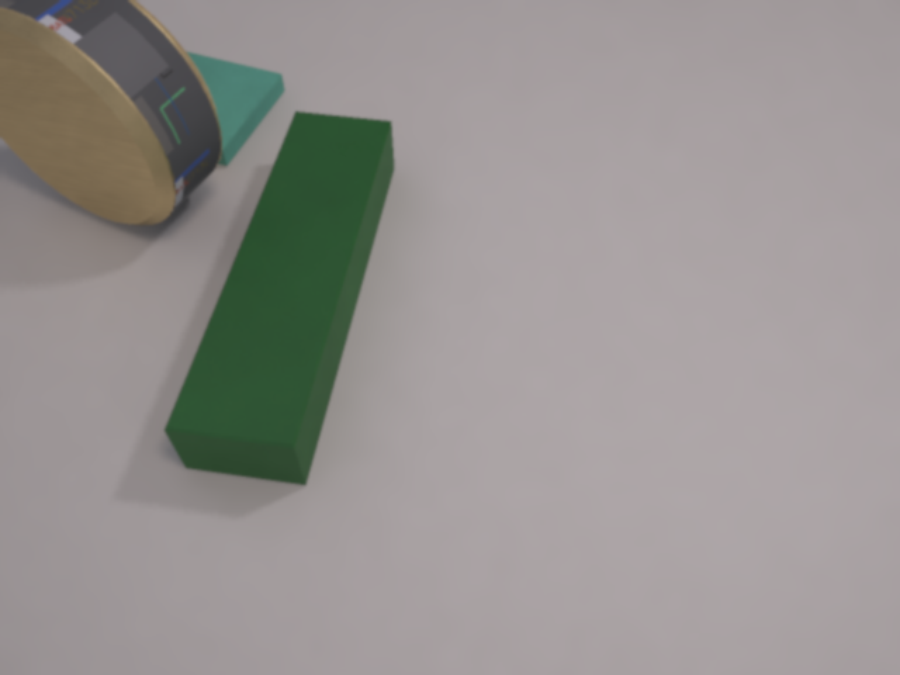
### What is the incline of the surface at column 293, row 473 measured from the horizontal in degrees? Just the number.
90

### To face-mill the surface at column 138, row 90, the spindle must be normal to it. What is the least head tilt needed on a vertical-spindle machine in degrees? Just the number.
55

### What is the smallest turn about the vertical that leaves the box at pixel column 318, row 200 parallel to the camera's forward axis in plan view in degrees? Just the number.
8

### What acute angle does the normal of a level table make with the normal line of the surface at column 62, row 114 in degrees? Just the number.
90

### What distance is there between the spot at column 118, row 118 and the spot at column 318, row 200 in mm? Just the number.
67

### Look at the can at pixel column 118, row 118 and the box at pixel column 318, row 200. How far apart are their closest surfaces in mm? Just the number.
19

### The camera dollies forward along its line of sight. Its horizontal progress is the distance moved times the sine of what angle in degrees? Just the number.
36

